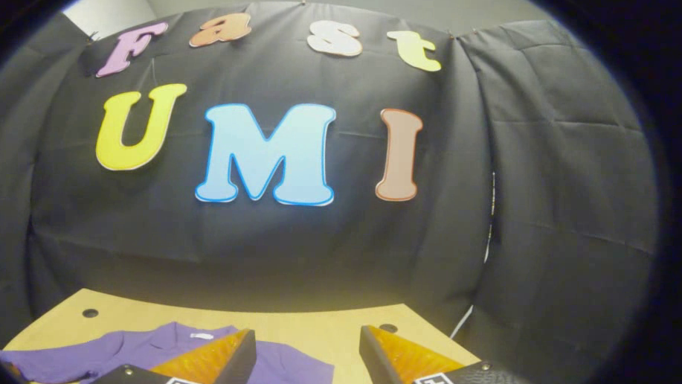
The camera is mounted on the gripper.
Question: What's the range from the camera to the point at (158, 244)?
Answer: 464 mm.

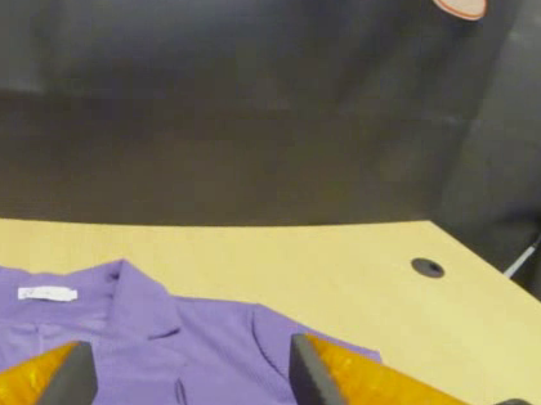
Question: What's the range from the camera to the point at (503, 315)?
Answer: 498 mm.

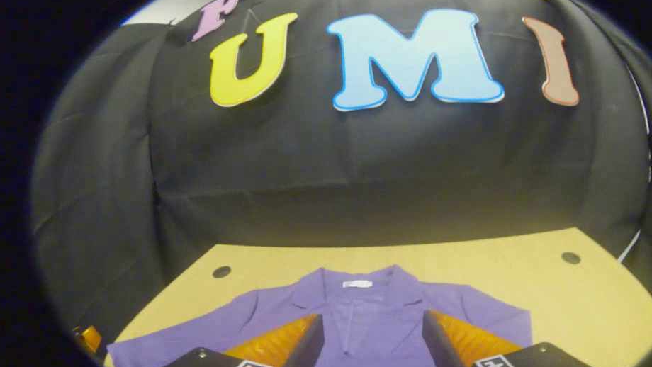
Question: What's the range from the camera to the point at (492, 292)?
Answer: 246 mm.

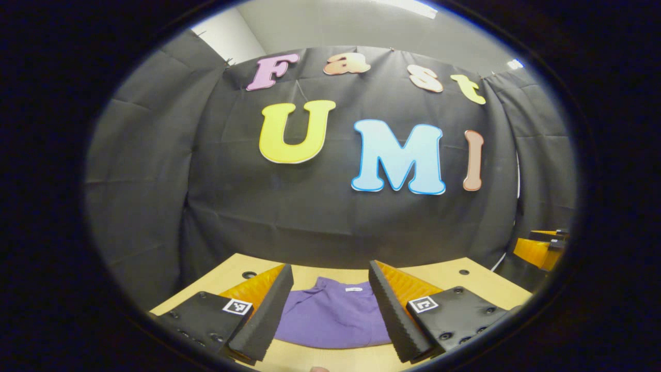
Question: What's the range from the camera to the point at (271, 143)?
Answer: 710 mm.

